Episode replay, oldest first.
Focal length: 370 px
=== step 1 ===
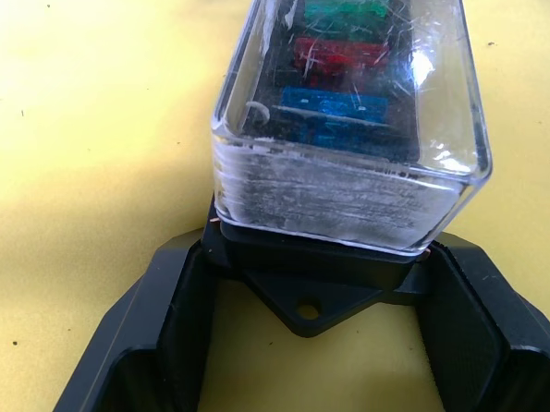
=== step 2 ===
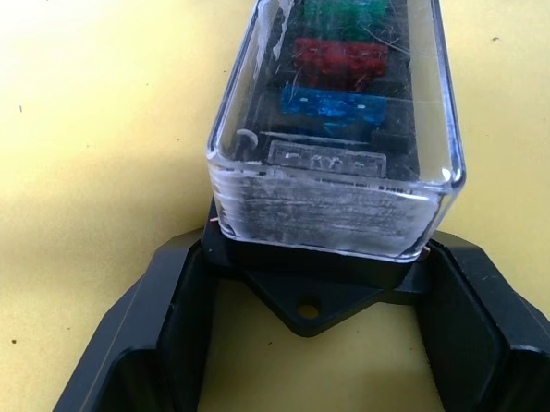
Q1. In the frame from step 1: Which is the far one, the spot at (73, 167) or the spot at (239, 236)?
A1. The spot at (73, 167).

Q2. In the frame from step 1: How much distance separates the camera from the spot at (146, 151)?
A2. About 11.0 centimeters.

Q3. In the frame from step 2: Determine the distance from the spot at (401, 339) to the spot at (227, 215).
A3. About 5.1 centimeters.

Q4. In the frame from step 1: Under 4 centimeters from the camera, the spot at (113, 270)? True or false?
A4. False.

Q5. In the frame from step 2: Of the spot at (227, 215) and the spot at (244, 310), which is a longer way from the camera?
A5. The spot at (244, 310).

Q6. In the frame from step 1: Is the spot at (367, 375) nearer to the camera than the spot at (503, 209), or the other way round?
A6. The spot at (367, 375).

